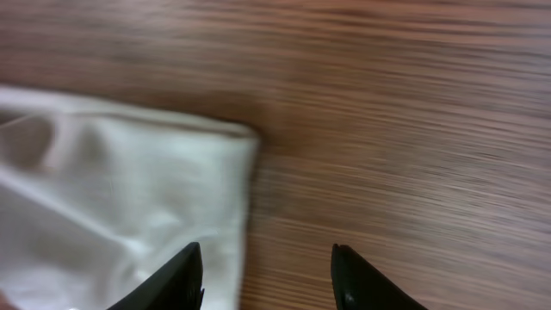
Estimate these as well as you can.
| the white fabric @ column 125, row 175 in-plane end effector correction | 71 millimetres left, 6 millimetres up |
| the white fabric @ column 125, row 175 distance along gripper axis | 45 millimetres |
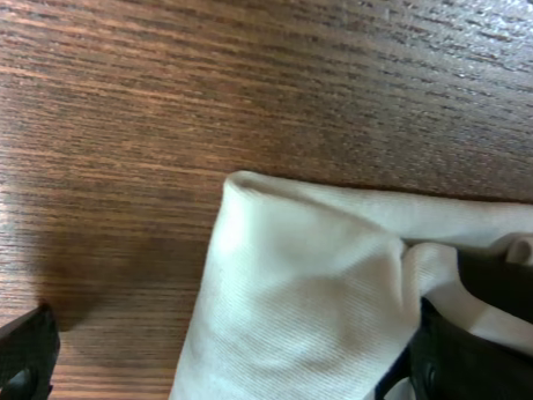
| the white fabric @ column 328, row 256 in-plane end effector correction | 22 millimetres right, 23 millimetres up |
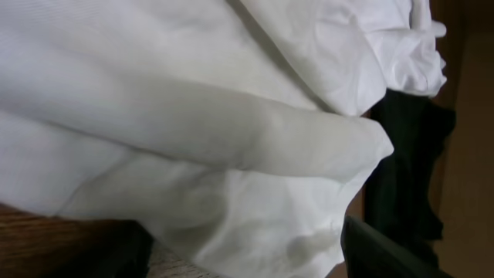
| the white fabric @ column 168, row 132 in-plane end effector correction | 30 millimetres left, 32 millimetres up |
